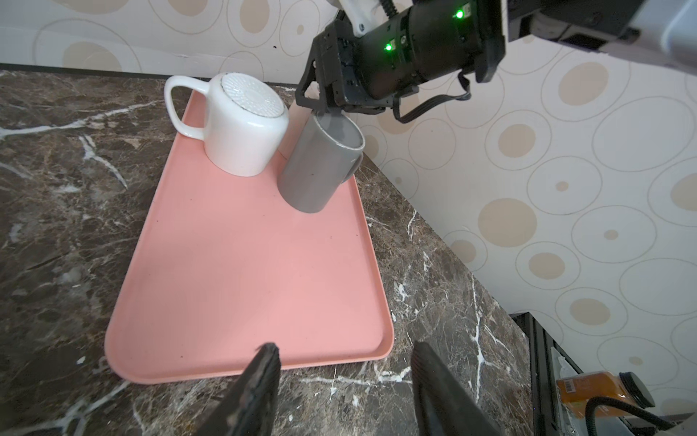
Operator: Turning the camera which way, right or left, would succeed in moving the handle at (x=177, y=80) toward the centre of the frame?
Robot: left
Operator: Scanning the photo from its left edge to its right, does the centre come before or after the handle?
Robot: after
